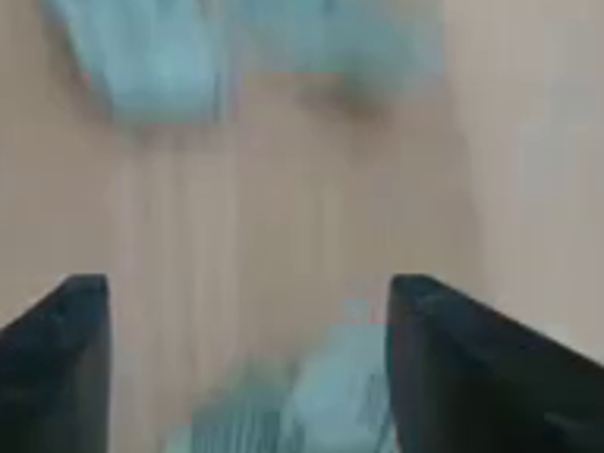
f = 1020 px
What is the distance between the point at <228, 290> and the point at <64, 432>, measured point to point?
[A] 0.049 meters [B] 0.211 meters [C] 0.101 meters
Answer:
C
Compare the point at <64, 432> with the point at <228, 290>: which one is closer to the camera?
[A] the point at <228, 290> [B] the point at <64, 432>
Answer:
B
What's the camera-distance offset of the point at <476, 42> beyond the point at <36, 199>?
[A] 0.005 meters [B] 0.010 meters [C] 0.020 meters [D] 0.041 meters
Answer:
D
